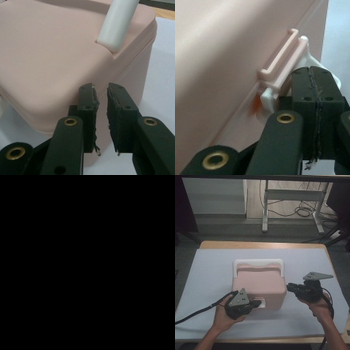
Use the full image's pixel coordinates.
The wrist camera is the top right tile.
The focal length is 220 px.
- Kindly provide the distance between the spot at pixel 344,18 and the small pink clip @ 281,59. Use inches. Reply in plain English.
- Straight-line distance, the spot at pixel 344,18 to the small pink clip @ 281,59: 11.3 in.
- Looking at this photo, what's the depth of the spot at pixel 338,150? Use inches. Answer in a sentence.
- Along the camera's viewing axis, the spot at pixel 338,150 is 3.0 in out.
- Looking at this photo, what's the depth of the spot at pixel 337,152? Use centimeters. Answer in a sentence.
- The camera is separated from the spot at pixel 337,152 by 7.7 cm.
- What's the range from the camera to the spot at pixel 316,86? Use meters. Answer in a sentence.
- Along the camera's viewing axis, the spot at pixel 316,86 is 0.088 m out.
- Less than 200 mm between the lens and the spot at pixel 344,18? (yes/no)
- no
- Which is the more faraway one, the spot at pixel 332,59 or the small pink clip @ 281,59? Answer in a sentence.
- Of the spot at pixel 332,59 and the small pink clip @ 281,59, the one sitting further away is the spot at pixel 332,59.
